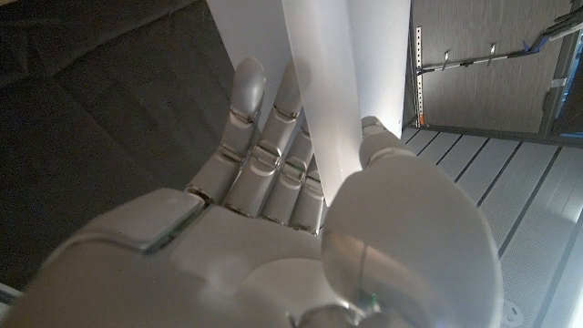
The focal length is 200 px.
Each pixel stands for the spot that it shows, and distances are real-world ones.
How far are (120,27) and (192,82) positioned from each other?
16.3cm

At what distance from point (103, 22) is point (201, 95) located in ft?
0.726

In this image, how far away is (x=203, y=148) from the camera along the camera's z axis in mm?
607

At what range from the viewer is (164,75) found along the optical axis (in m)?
0.509

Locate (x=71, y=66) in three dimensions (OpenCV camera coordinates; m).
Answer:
(-0.469, -0.202, 0.424)

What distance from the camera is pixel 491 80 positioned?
1399mm

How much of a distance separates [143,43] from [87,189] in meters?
0.352

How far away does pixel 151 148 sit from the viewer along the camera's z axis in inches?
21.24

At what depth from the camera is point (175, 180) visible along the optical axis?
0.593 meters

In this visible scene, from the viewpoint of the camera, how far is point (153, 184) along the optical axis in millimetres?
565

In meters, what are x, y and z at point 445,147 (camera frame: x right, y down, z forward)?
(1.348, -0.199, 1.808)

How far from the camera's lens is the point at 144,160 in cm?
53.9

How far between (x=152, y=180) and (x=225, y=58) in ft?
1.229

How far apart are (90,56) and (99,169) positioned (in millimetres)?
235

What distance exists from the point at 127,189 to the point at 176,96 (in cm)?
26.4

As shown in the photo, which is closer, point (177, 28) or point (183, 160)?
point (177, 28)

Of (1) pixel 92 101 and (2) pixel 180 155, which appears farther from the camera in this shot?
(2) pixel 180 155

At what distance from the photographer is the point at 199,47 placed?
1.740ft

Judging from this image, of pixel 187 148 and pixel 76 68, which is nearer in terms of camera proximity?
pixel 76 68

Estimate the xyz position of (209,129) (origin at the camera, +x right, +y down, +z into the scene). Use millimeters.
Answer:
(-255, -114, 601)

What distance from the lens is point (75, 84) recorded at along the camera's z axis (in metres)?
0.434
